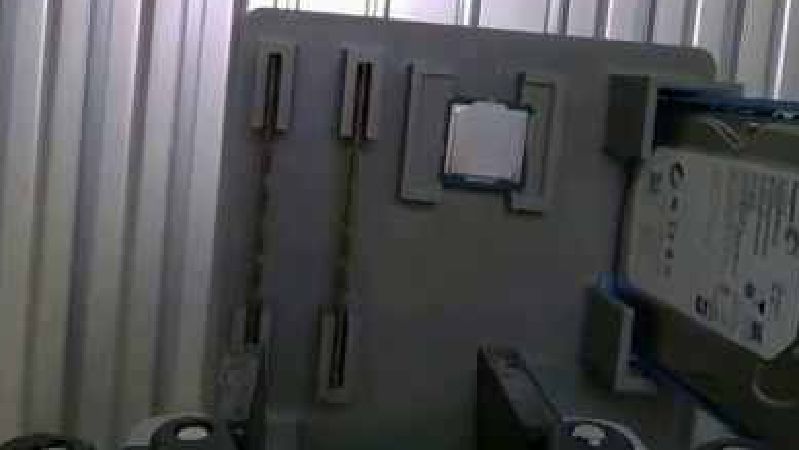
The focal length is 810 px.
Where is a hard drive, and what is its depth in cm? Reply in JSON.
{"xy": [761, 225], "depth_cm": 25.4}
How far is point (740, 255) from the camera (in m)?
0.262
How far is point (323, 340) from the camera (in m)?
0.341
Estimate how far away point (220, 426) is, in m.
0.108
